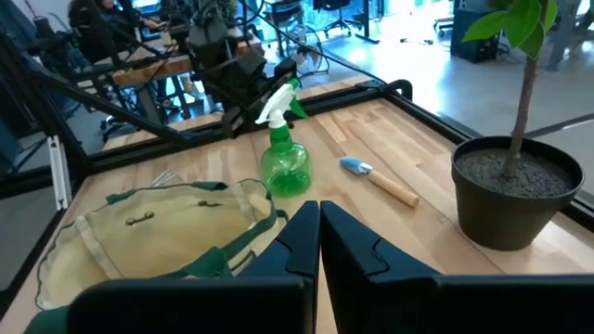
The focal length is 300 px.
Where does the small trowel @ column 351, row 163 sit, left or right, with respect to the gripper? right
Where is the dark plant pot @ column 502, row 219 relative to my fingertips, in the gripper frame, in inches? 8.2 inches right, then 4.3 inches down, then 7.1 inches forward
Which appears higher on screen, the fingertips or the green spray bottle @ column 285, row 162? the green spray bottle @ column 285, row 162
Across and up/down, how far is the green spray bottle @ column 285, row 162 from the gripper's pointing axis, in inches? 1.1 inches left, then 4.4 inches down
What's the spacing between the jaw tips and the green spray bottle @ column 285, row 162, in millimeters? around 377 millimeters
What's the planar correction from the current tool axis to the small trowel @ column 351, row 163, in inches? 3.4 inches right, then 5.0 inches down
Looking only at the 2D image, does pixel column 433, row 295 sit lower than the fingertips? yes
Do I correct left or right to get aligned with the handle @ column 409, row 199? right
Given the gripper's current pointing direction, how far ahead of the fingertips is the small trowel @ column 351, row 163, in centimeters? around 40.2 centimeters
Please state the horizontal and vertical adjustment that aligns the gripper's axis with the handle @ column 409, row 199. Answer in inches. 6.0 inches right, then 5.5 inches down
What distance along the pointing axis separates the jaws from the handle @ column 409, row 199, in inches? around 11.5 inches
